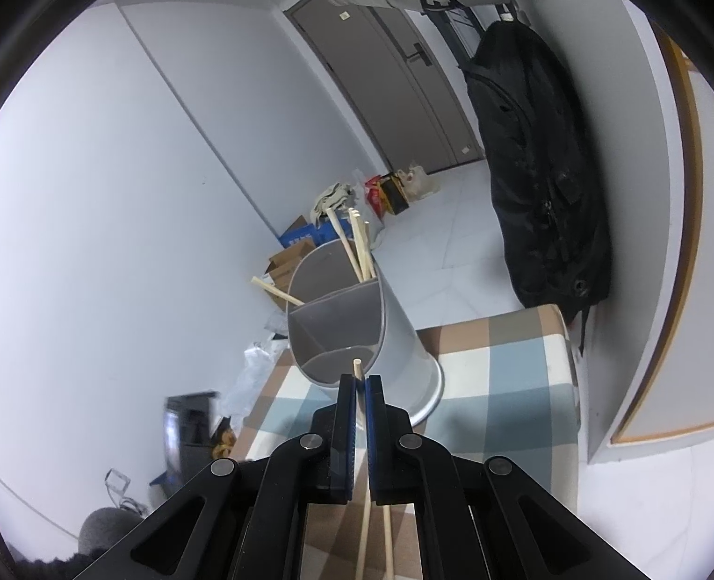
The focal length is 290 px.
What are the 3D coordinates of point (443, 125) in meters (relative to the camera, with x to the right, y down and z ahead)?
(0.684, -1.342, 1.995)

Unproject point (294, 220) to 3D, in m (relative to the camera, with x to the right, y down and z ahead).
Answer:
(-0.354, -0.396, 1.577)

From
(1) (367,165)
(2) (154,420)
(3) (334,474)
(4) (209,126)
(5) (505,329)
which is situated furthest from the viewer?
(1) (367,165)

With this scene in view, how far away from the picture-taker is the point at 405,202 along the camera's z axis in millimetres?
1911

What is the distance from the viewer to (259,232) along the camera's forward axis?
1.37 m

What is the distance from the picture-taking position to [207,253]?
1.12m

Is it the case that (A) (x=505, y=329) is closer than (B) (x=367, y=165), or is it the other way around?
(A) (x=505, y=329)

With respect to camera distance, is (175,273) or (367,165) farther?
(367,165)

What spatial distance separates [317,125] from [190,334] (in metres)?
1.67

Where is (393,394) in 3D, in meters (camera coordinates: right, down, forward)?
(0.031, 0.091, 0.239)

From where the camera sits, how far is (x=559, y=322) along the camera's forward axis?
264 mm

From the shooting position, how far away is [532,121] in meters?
0.22

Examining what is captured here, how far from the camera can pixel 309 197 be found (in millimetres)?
1709

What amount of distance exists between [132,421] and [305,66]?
2.61 metres

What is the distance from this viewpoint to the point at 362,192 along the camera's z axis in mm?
1644

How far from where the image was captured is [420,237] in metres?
1.52

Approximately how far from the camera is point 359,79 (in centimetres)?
193.4

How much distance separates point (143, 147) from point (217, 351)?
97.1 centimetres

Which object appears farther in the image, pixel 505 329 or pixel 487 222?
pixel 487 222

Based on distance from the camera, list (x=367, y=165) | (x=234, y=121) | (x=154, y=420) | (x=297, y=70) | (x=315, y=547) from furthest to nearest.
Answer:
1. (x=367, y=165)
2. (x=297, y=70)
3. (x=234, y=121)
4. (x=154, y=420)
5. (x=315, y=547)

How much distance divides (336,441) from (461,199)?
179.5 centimetres

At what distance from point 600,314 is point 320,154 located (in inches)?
74.65

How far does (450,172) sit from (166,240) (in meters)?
2.02
